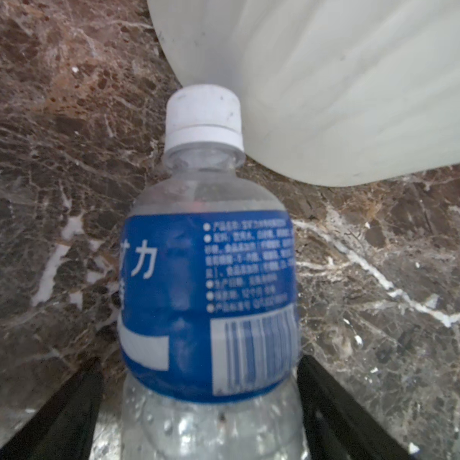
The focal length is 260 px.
[request] Work out how far left or right the bottle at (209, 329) is from the claw. Report lengths in m.
[reply] Roughly 0.003 m to the right.
[request] How far above or below the gripper's pointing line does the bottle sit in the in-hand camera (m)?
[reply] Target offset 0.036 m up.
